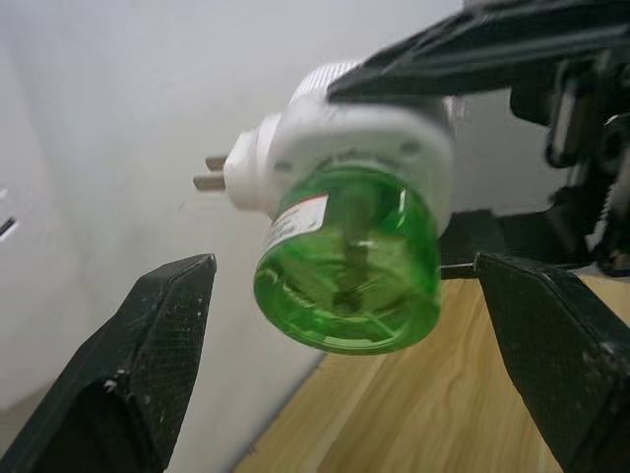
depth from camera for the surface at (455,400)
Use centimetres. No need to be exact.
~32 cm
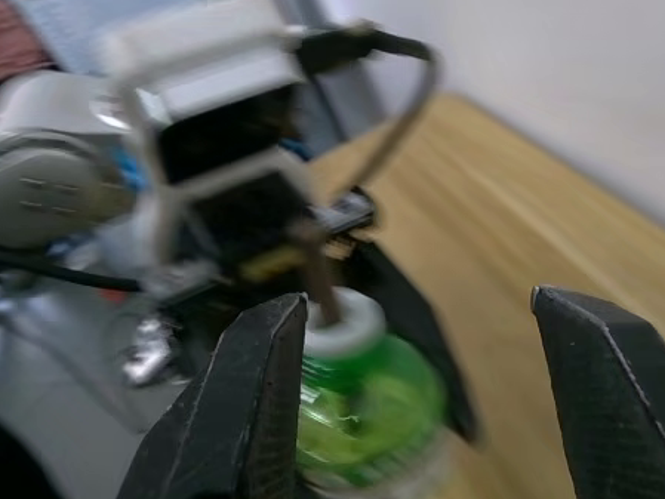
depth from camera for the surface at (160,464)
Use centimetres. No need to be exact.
~6 cm
